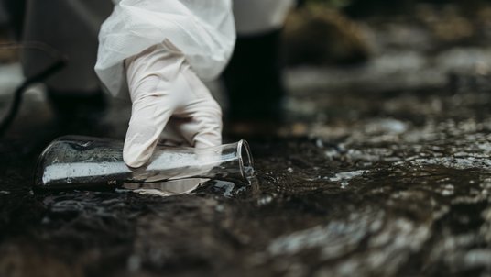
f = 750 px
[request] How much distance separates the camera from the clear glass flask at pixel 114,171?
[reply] 57.1 centimetres
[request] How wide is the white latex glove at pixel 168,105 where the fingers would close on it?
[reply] 8.1 centimetres
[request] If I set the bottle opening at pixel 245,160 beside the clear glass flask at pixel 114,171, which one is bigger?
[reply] the clear glass flask
